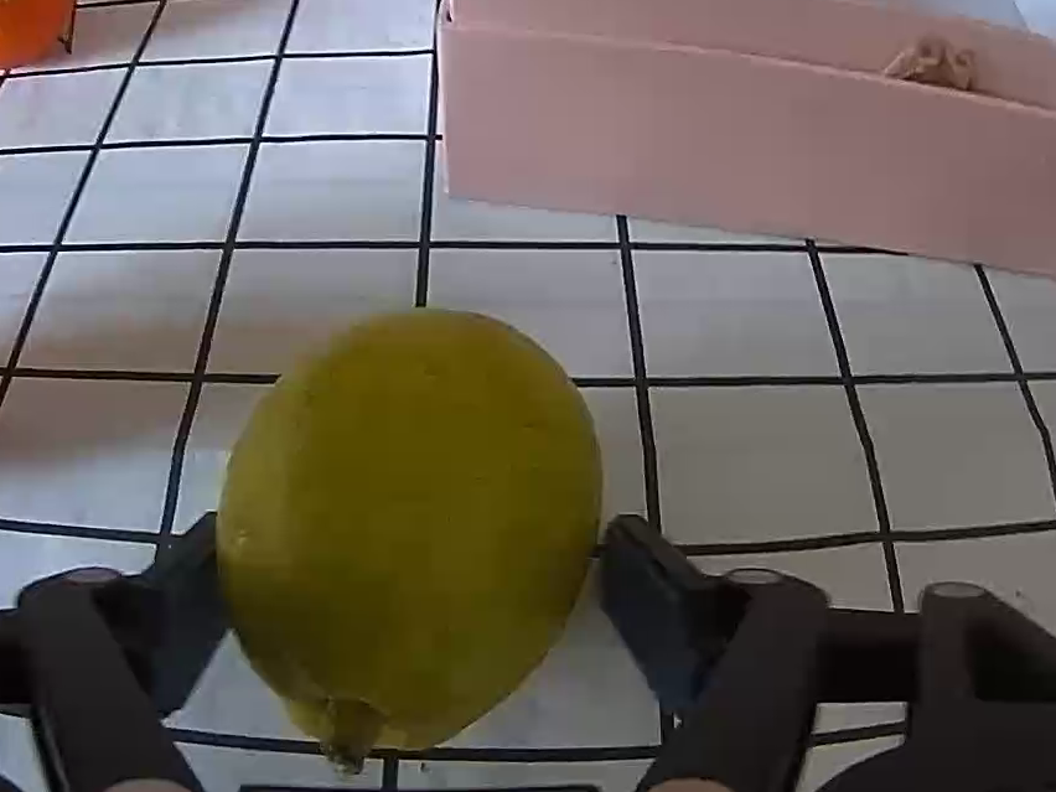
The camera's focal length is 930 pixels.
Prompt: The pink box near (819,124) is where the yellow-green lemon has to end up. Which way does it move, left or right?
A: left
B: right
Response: B

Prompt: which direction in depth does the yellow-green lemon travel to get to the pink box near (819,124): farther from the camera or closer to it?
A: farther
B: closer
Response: A

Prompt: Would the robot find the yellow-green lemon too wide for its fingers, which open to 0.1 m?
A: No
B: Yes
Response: A

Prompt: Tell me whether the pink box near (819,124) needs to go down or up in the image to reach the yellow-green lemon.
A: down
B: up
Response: A

